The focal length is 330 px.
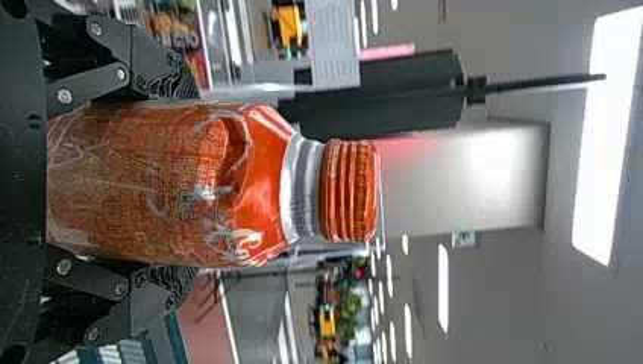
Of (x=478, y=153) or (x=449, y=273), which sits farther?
(x=449, y=273)

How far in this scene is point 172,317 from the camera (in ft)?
1.560

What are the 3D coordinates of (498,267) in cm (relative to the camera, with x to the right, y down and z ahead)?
(156.6, 77.3, 289.5)

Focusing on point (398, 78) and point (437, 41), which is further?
point (437, 41)

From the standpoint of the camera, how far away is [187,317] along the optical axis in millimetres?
2809

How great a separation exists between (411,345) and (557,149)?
4514 mm

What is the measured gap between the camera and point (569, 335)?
2.023m

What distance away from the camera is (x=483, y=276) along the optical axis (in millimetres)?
3185

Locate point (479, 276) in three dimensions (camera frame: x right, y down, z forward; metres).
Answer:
(1.578, 0.959, 3.256)

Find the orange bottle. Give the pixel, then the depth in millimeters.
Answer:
[175, 185], 117 millimeters

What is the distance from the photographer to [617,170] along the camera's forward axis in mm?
1464

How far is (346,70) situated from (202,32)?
567 mm

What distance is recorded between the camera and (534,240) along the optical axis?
7.697 feet

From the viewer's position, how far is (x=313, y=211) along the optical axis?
126mm

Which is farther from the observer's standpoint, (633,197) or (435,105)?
(633,197)

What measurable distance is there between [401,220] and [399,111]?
107.6 cm

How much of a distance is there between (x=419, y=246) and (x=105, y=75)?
17.594 ft

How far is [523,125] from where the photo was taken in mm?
2186
